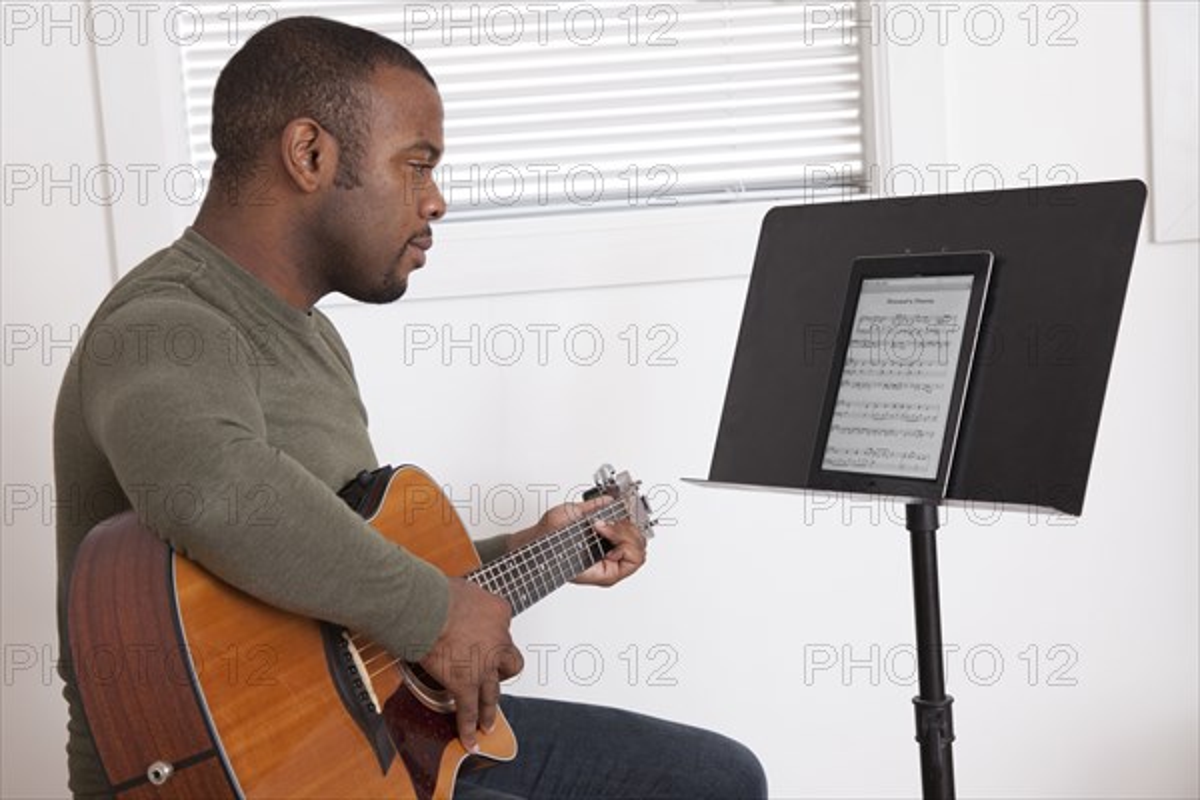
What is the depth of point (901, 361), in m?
2.61
